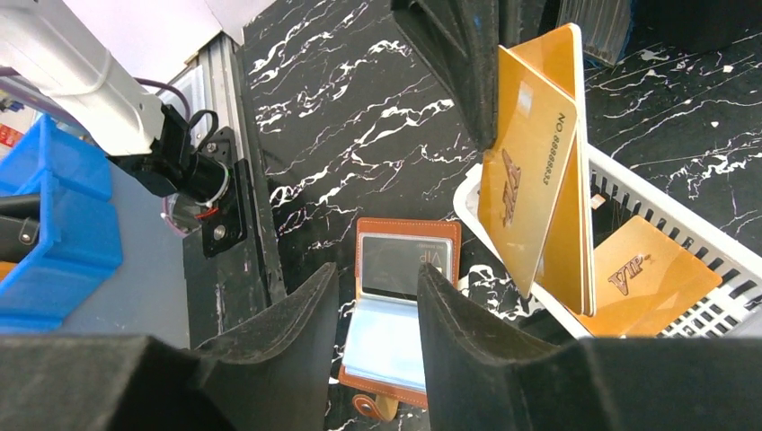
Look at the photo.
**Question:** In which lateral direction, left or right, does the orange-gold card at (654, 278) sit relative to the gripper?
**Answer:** Right.

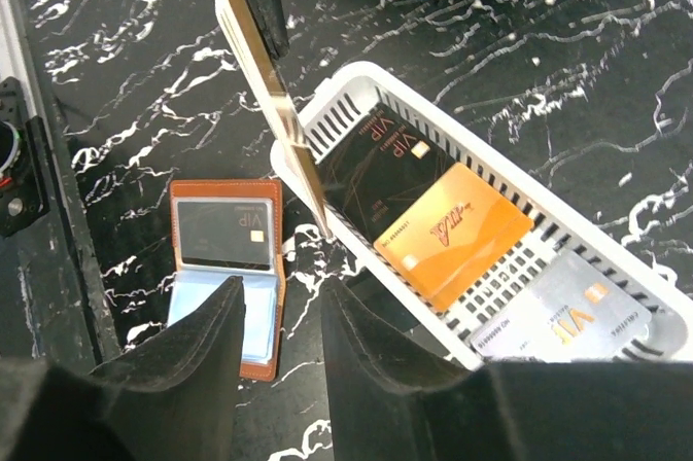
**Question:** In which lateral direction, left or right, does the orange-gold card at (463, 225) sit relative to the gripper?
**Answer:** Right.

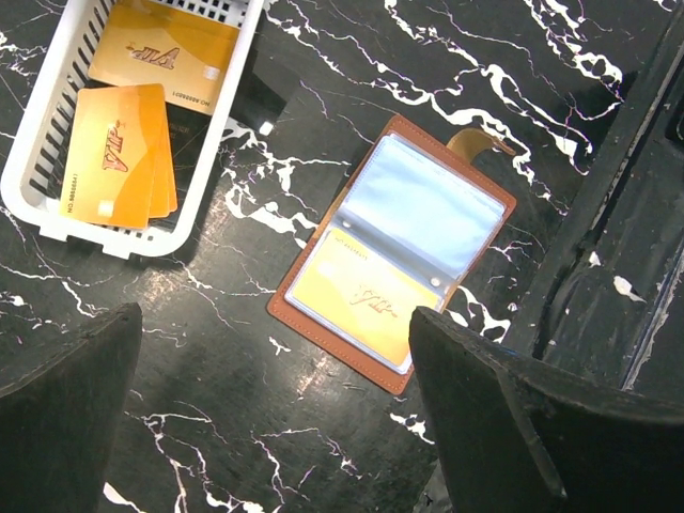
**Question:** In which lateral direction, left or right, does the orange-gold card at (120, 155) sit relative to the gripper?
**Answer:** Left.

